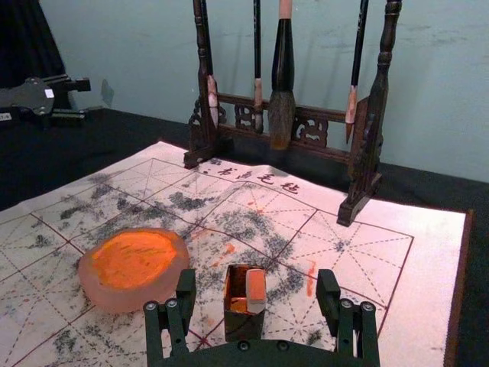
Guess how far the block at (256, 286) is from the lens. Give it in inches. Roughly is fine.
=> 7 in from the camera.
